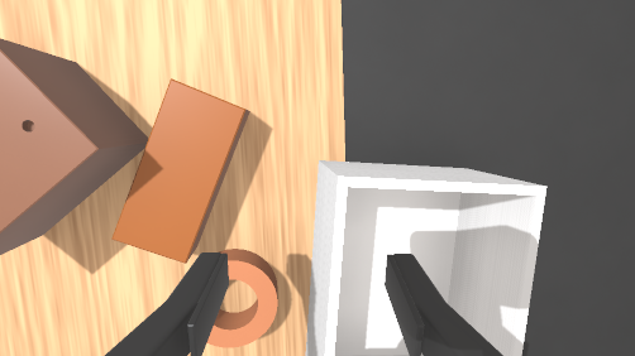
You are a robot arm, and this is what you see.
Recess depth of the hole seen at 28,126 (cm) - 0.3 centimeters
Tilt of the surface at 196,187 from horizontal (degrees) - 0°
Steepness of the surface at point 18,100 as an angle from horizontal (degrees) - 0°
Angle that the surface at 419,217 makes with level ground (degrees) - 0°
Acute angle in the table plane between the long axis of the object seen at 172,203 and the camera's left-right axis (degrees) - 68°
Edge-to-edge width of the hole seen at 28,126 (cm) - 0.5 centimeters
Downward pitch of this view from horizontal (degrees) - 79°
